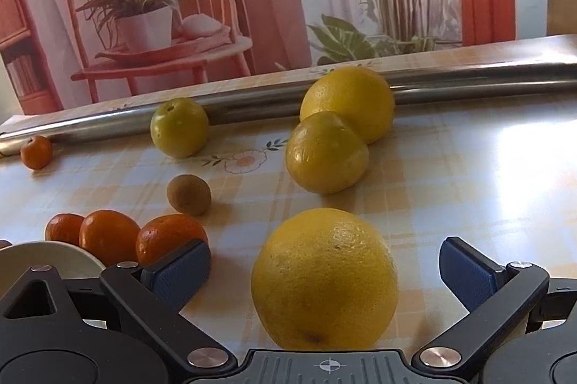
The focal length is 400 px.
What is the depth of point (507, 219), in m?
0.189
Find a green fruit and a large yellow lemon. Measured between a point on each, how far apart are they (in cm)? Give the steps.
Green fruit: at (180, 128), depth: about 28.2 cm
Large yellow lemon: at (325, 280), depth: about 10.8 cm
Offset in the image plane: about 12.1 cm
Depth offset = 28.2 - 10.8 = 17.4 cm
Total distance = sqrt(offset in the image plane^2 + depth offset^2) = sqrt(12.1^2 + 17.4^2) = 21.2 cm
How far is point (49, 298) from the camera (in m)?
0.068
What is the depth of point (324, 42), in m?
0.717
